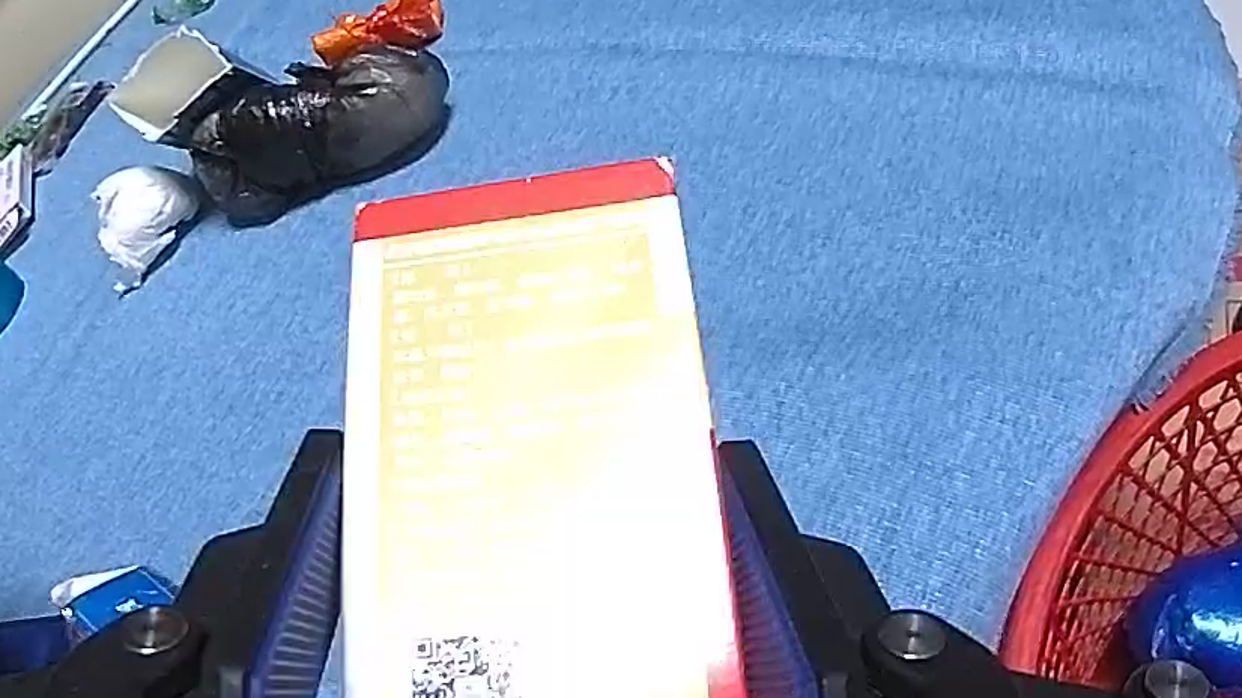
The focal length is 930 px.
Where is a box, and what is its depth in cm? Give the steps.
Location: (542, 476)
Endpoints: (343, 500), (716, 461)
Apparent size = √((716 - 343)² + (500 - 461)²) = 375 px
Actual size ≈ 4.6 cm
Distance from the camera = focal length × actual size / apparent size = 930 × 4.6 / 375 = 11.4 cm
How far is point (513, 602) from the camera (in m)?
0.101
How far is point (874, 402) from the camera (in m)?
0.239
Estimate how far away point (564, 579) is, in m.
0.102
